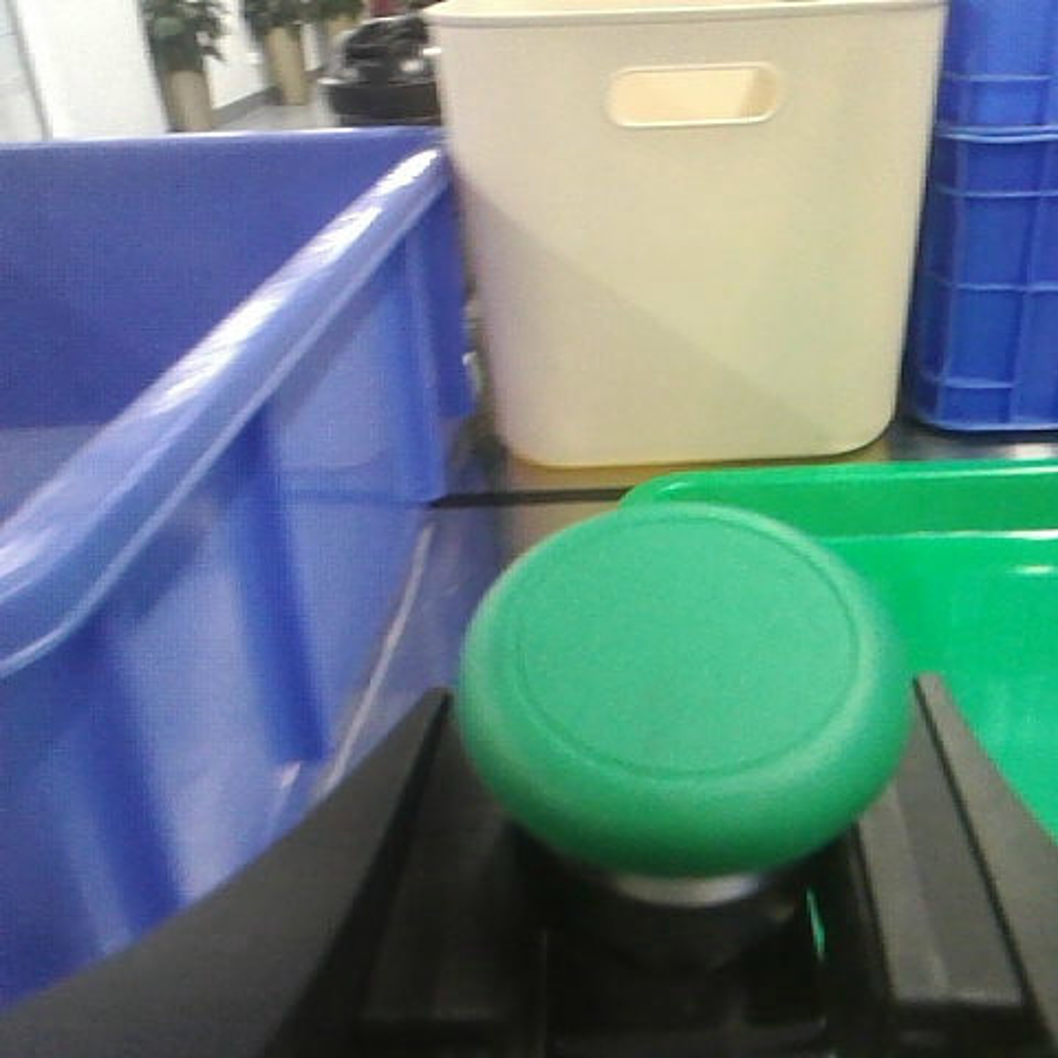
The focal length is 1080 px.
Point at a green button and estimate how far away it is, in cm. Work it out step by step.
Position in the image: (684, 706)
Edge pixels: (461, 691), (907, 691)
Apparent span = 907 − 461 = 446 px
True span ≈ 3.5 cm
Depth = focal length × true span ÷ apparent span = 1080 × 3.5 ÷ 446 = 8.5 cm
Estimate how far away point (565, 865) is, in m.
0.08
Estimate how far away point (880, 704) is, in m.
0.08
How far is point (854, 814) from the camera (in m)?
0.08
